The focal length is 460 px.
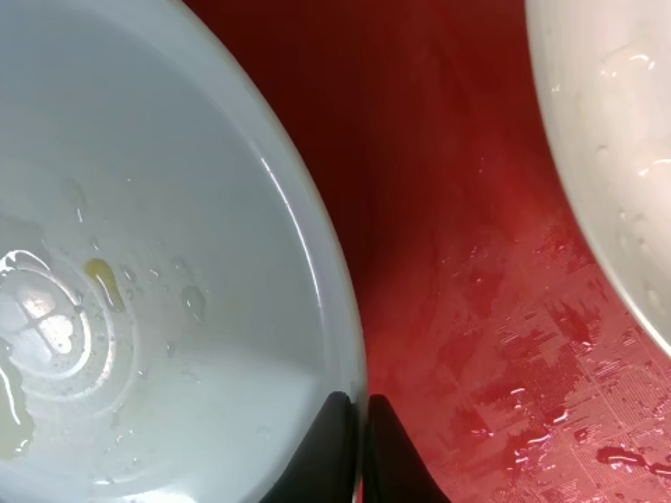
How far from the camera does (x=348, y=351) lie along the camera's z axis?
103 millimetres

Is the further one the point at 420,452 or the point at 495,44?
the point at 420,452

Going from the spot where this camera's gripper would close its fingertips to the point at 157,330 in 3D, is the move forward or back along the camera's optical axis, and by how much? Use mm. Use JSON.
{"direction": "forward", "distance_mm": 23}

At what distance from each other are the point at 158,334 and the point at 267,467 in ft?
0.149

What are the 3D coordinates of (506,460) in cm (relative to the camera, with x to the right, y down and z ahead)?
(4.1, 5.0, 10.7)

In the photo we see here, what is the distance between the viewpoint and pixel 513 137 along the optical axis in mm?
87

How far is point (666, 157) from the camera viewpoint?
0.253ft

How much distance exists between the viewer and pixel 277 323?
0.352 ft

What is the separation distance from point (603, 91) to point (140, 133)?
0.094 metres

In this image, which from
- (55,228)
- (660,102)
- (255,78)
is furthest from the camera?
(55,228)

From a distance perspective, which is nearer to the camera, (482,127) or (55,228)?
(482,127)

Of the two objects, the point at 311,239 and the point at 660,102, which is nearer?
the point at 660,102

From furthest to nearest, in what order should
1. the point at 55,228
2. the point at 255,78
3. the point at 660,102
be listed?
the point at 55,228
the point at 255,78
the point at 660,102

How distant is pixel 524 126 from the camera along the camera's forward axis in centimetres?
8.6

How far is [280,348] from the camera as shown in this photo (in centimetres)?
10.9

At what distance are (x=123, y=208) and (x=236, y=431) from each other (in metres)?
0.063

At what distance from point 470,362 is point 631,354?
0.034m

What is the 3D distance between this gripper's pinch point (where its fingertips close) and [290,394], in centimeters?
2.3

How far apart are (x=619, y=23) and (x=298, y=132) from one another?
0.062 m

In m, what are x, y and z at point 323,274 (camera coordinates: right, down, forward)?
(-0.002, 0.005, 0.100)

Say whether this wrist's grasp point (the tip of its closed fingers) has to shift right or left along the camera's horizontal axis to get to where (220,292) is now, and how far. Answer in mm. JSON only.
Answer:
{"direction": "left", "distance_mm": 32}

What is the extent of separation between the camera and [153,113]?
10.0cm

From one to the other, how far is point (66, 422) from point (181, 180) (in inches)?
3.26

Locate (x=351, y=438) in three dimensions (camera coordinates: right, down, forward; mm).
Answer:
(3, 32, 77)

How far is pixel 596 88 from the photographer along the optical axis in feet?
0.249

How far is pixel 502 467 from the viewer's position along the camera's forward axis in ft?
0.355

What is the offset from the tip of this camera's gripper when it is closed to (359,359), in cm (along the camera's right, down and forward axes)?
(0.1, -1.0, 0.9)
